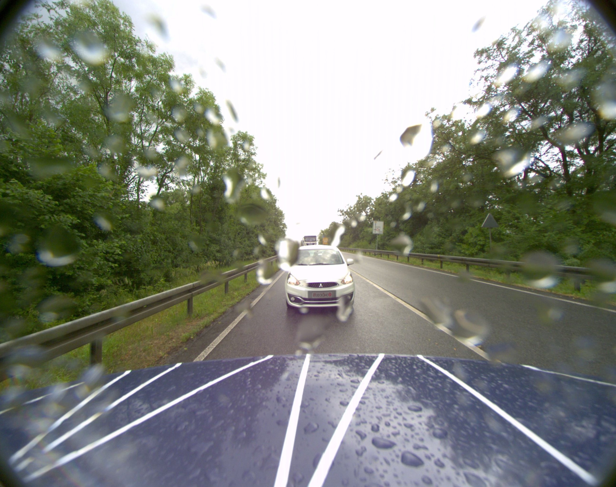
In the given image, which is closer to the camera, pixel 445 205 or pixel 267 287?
pixel 267 287

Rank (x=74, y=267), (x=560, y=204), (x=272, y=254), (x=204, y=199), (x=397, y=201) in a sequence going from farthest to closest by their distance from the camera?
(x=272, y=254) → (x=397, y=201) → (x=204, y=199) → (x=560, y=204) → (x=74, y=267)

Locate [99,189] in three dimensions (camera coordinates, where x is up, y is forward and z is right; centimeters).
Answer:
(155, 597, -577)

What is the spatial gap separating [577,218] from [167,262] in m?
17.5

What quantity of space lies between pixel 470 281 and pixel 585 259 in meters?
3.28

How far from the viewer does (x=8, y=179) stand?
4.80 metres

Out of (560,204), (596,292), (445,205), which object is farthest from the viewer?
(445,205)

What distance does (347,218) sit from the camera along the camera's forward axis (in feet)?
164

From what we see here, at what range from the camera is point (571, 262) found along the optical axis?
6.77 meters

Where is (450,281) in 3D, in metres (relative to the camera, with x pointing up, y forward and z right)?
(-1.43, 8.72, 5.72)

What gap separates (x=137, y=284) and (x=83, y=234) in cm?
223

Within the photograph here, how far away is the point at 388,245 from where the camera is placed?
2816cm

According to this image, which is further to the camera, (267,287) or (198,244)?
(198,244)

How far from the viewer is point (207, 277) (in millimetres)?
11001

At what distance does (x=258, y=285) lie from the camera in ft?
27.7

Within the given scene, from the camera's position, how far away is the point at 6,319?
12.9 ft

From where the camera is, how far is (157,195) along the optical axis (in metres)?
9.50

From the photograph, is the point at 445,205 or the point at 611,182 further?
the point at 445,205

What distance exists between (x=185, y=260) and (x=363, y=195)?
43495mm

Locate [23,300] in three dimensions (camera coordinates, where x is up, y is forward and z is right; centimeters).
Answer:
(-104, 415, -549)

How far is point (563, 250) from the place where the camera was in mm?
8071

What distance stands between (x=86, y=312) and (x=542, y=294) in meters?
11.8

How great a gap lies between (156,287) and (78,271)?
2034 mm
